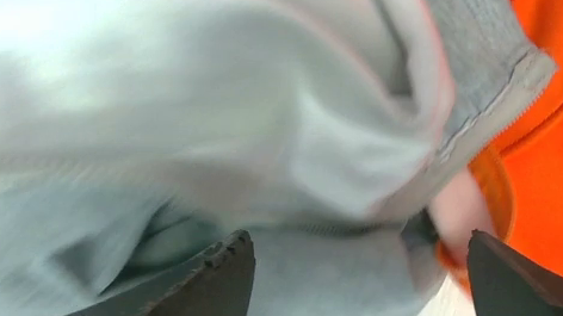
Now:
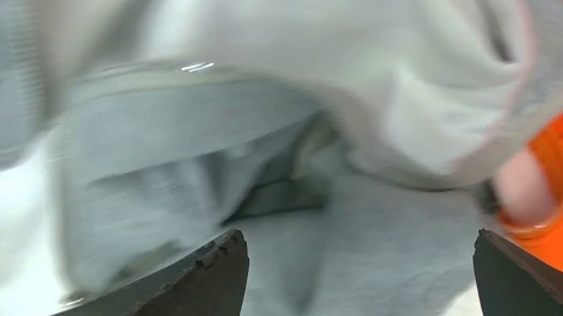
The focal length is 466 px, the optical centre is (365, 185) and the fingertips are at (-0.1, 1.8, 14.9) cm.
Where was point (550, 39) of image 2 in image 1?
[487, 44]
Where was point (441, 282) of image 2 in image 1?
out of view
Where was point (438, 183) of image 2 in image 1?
[362, 224]
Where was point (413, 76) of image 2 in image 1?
[315, 112]
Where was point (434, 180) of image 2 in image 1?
[357, 223]
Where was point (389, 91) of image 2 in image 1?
[289, 135]
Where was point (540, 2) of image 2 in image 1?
[473, 1]
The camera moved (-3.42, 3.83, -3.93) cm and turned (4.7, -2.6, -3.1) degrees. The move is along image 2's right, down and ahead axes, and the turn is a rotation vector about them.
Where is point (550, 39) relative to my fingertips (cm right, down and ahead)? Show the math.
Same point in image 1: (487, 44)
Lens distortion: small
Corrected for the turn = (487, 44) rotated by (-4.7, 2.6, 3.1) degrees = (514, 90)
Shift in y = 90 − 39 = 51 px
Pixels from centre = 90 − 185 = -95 px
Depth = (focal length × move down − pixels from centre × move ahead) ÷ shift = (466 × 3.83 − (-95) × (-3.93)) ÷ 51 = (1784.78 − 373.35) ÷ 51 = 1411.43 ÷ 51 = 27.7 cm
Right of the camera = (x − centre x) × depth ÷ focal length = (550 − 365) × 27.7 ÷ 466 = 11.0 cm
Down from the camera = (y − centre y) × depth ÷ focal length = (39 − 185) × 27.7 ÷ 466 = -8.7 cm
From the fingertips = (right, down, depth) − fingertips = (11.0, -8.7, 27.7) − (-0.1, 1.8, 14.9) = (11.1, -10.5, 12.8) cm
If I closed now, would that point be between the fingertips? no
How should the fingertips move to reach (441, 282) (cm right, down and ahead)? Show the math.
Same point in image 1: out of view, so can't triangulate
Depth by eye ≈ 28.5 cm
Right of the camera = (x − centre x) × depth ÷ focal length = (441 − 365) × 28.5 ÷ 466 = 4.6 cm
Down from the camera = (y − centre y) × depth ÷ focal length = (282 − 185) × 28.5 ÷ 466 = 5.9 cm
From the fingertips = (right, down, depth) − fingertips = (4.6, 5.9, 28.5) − (-0.1, 1.8, 14.9) = (4.7, 4.1, 13.6) cm
If I closed now, would that point be between the fingertips? no
